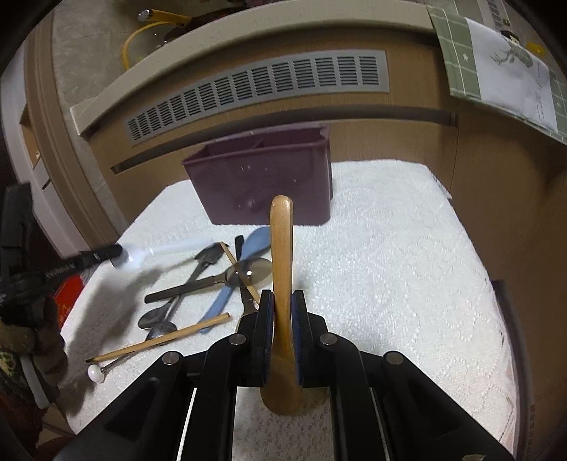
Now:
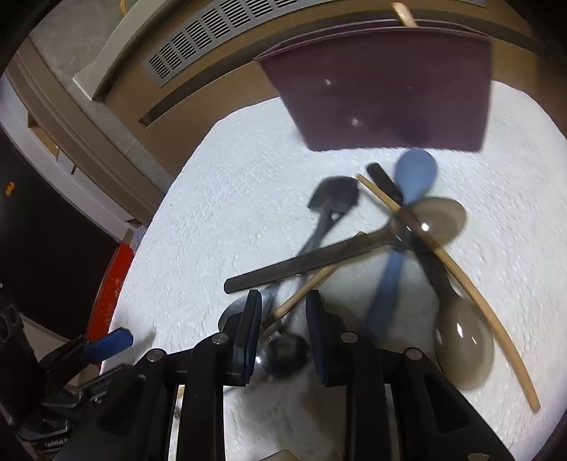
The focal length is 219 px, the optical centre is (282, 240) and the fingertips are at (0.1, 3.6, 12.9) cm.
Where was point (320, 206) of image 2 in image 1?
[200, 259]
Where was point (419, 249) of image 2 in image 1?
[241, 286]
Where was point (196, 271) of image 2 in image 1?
[131, 289]
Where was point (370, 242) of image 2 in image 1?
[215, 279]
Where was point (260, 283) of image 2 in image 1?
[162, 297]
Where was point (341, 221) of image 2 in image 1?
[208, 267]
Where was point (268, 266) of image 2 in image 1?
[168, 288]
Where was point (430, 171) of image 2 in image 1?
[265, 241]
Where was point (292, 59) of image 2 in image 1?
[202, 166]
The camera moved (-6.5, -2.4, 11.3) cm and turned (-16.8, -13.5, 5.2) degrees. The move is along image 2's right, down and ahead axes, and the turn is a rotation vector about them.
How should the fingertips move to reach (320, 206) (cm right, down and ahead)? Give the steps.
Match in image 1: (200, 259)
Lens distortion: too large to triangulate
Estimated depth ≈ 15.7 cm
Right of the camera = (x − centre x) × depth ÷ focal length = (320 − 282) × 15.7 ÷ 219 = 2.7 cm
Down from the camera = (y − centre y) × depth ÷ focal length = (206 − 240) × 15.7 ÷ 219 = -2.4 cm
Offset = (right, down, depth) − fingertips = (2.7, -2.4, 15.7) − (0.1, 3.6, 12.9) = (2.6, -6.0, 2.8) cm
Is that point where the fingertips would close? no
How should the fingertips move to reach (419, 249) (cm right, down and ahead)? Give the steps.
Match in image 1: (241, 286)
Lens distortion: too large to triangulate
Estimated depth ≈ 10.3 cm
Right of the camera ≈ 7.5 cm
Down from the camera ≈ 0.5 cm
Offset = (right, down, depth) − fingertips = (7.5, 0.5, 10.3) − (0.1, 3.6, 12.9) = (7.4, -3.1, -2.6) cm
Is that point where the fingertips would close? no
